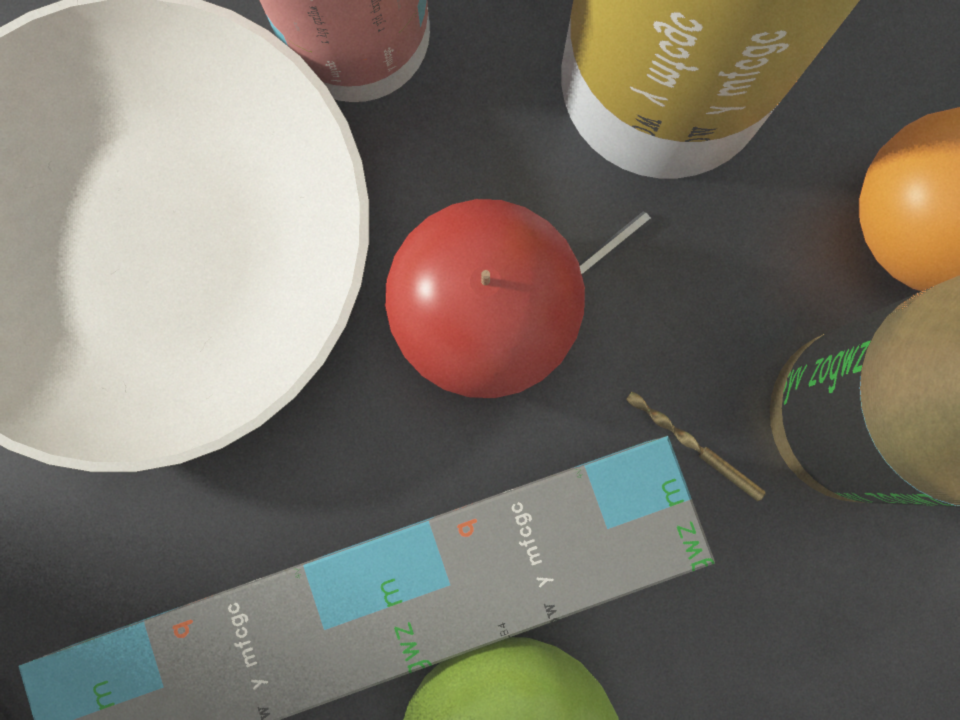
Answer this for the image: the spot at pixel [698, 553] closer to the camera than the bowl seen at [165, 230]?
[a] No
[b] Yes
b

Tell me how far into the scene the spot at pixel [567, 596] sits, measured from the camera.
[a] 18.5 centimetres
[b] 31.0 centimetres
b

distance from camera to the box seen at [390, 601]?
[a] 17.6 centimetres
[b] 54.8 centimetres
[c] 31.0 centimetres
c

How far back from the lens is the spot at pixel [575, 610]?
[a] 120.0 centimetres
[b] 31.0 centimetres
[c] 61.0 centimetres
b

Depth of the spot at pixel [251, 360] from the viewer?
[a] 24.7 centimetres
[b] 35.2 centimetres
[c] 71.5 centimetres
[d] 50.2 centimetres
b

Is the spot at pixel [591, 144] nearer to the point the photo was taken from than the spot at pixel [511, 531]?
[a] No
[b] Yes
a

